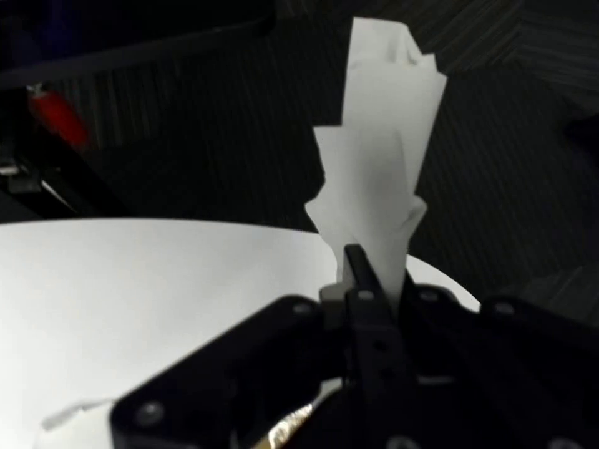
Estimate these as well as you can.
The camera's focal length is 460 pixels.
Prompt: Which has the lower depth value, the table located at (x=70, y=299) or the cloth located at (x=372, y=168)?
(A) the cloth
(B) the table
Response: A

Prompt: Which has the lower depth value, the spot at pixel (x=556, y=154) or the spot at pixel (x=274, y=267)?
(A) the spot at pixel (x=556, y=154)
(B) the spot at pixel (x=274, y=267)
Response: B

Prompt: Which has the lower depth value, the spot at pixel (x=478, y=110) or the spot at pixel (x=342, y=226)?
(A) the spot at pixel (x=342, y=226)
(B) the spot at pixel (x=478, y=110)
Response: A

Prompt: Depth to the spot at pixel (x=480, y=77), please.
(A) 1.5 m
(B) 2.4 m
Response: A

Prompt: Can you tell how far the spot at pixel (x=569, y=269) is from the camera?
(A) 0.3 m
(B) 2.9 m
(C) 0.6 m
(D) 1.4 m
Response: D

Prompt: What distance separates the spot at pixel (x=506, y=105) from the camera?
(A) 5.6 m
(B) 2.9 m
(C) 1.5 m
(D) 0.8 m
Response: C

